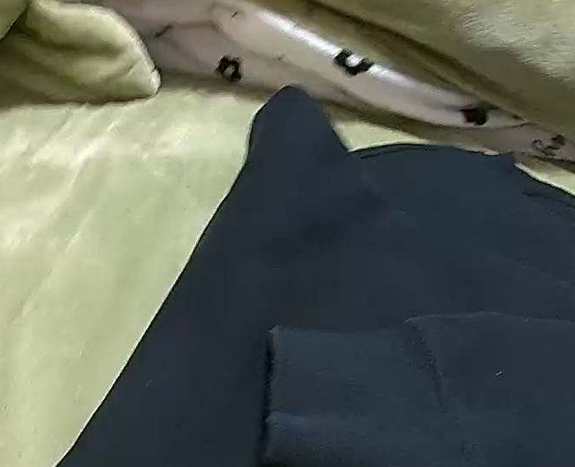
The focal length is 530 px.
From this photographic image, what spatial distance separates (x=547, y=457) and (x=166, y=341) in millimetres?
144

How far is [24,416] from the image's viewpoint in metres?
0.173

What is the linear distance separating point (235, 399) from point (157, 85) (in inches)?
13.15

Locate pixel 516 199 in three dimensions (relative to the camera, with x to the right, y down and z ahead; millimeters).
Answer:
(145, -27, 321)

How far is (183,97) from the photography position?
43.3 centimetres

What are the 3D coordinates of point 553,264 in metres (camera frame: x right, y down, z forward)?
(0.148, 0.012, 0.271)

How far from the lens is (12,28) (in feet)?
1.330

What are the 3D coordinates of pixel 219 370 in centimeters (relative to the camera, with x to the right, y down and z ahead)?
(-2.5, 4.8, 18.4)

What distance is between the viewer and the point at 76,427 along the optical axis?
0.172m

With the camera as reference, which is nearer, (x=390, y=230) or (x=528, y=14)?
(x=390, y=230)

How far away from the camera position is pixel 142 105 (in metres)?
0.422

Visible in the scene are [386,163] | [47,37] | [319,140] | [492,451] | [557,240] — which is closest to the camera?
[492,451]

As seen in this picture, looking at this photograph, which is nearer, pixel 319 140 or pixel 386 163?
pixel 319 140

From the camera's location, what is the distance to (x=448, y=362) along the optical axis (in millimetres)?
178

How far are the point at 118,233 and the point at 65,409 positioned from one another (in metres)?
0.112

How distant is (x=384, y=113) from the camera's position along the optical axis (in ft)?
1.355

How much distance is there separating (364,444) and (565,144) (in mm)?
362

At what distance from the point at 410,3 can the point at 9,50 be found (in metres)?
0.336

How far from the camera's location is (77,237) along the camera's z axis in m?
0.264

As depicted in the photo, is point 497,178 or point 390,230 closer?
point 390,230

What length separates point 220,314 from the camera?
0.205 meters

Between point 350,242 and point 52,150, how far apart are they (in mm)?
233

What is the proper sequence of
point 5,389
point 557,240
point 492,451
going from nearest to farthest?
point 492,451
point 5,389
point 557,240
